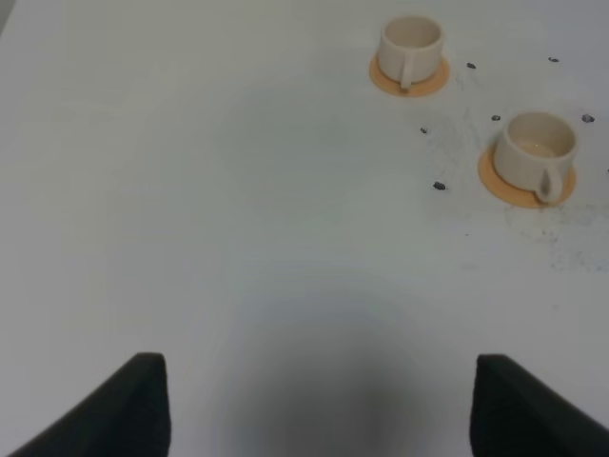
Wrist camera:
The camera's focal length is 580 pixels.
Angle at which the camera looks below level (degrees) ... 54
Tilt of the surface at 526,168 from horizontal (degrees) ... 87
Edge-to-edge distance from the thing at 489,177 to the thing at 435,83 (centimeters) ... 8
